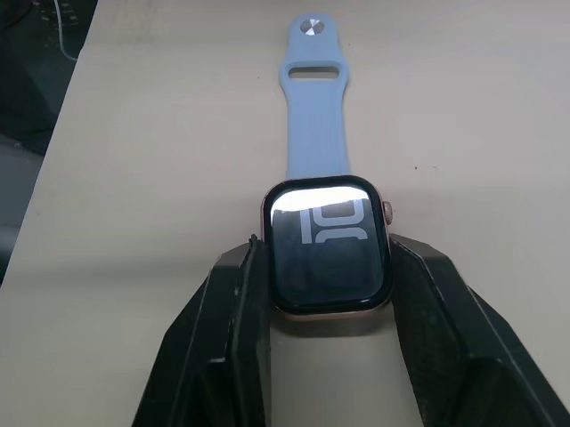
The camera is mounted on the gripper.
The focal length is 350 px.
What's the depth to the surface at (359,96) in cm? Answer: It's about 12.8 cm away.
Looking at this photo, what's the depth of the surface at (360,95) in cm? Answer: Its depth is about 12.8 cm.
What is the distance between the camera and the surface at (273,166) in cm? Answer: The surface at (273,166) sits about 11.5 cm away.
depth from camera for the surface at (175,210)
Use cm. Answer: 10.8 cm, roughly.
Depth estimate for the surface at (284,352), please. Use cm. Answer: The surface at (284,352) sits about 9.3 cm away.
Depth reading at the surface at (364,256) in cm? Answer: It's about 8.9 cm away.
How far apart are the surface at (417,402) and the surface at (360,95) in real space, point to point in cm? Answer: That's roughly 9.9 cm.
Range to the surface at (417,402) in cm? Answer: That's 8.0 cm.
